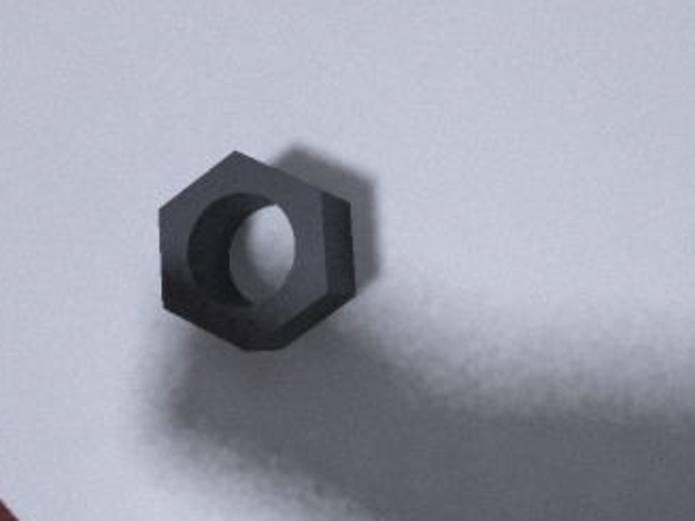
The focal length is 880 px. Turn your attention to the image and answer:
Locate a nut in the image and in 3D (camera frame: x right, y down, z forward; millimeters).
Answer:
(211, 237), at (-21, -4, 139)

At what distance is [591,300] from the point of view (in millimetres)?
126

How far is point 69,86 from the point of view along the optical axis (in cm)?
15.8

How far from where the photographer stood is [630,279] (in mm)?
125

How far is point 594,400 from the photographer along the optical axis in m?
0.125

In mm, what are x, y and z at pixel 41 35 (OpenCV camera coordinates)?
(-53, -40, 160)

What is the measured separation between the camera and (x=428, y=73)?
0.137 m

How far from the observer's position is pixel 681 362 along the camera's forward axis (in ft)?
0.399

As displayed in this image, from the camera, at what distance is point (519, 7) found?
0.437ft

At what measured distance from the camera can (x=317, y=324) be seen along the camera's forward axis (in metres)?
0.140
